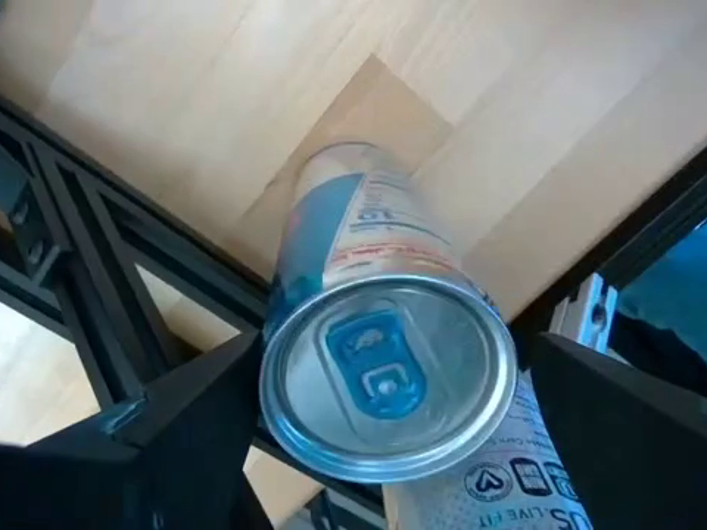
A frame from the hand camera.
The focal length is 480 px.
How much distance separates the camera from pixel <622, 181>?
0.223 m or so.
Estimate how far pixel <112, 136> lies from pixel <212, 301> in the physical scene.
Approximately 0.083 m.
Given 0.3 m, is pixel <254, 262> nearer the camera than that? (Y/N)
Y
